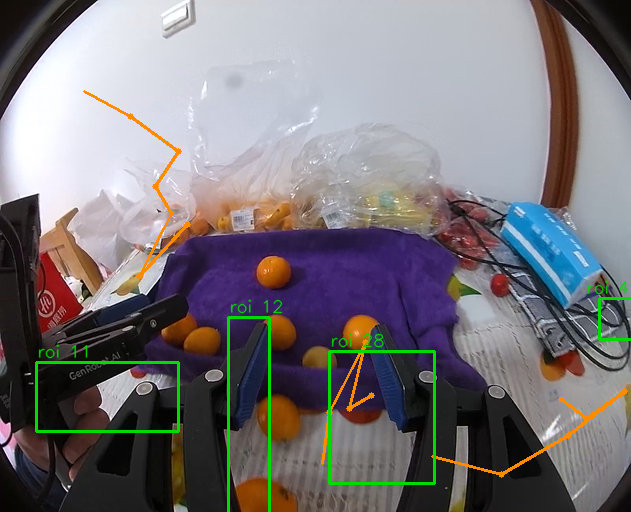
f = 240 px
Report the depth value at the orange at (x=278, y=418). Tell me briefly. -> Approximately 14.3cm.
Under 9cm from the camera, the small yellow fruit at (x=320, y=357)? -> no
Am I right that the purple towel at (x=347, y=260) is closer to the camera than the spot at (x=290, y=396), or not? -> no
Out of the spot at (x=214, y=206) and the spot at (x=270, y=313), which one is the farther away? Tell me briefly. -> The spot at (x=214, y=206) is further away.
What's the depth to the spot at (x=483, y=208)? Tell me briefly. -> Looks like 31.9cm.
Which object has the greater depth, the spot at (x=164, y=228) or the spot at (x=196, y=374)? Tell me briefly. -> The spot at (x=164, y=228) is the more distant one.
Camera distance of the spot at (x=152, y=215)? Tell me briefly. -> About 32.0cm.
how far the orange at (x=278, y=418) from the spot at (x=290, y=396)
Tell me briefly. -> roughly 2.5cm
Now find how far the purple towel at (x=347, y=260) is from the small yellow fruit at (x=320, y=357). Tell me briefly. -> Roughly 15.9cm in a straight line.
